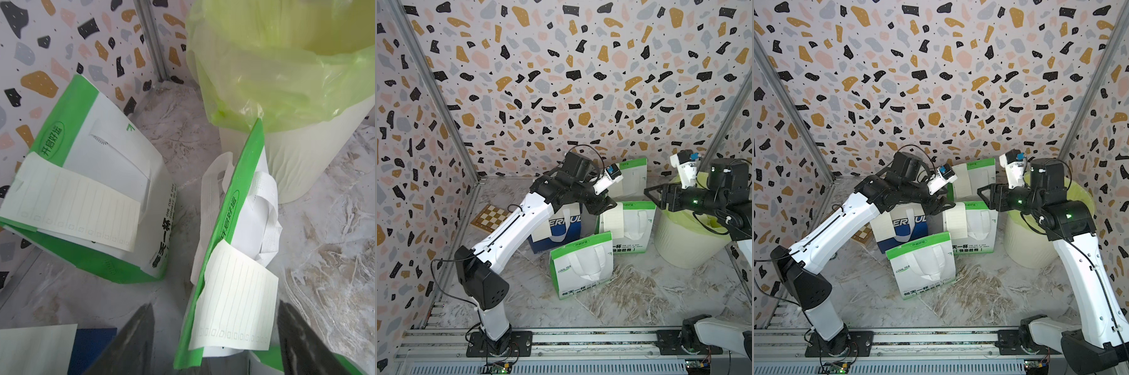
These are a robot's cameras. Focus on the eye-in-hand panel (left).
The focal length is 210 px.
I'm trying to tell which is farther from the camera, the surface at column 21, row 256 or the green-and-white paper bag @ column 229, row 207. the surface at column 21, row 256
Is the cream-white ruled paper receipt @ column 234, row 296 nearer than 10 in to the camera or not? True or false? true
In this picture, how far from the camera is the surface at column 266, row 245 in inches? ~10.3 in
What distance is the surface at column 200, row 329 from the camera at in inches? ~5.3 in
What's the camera's distance to the surface at column 119, row 59 in inches? ~22.9 in
what is distance of the surface at column 230, row 209 to the camera
Answer in inches. ~6.6 in
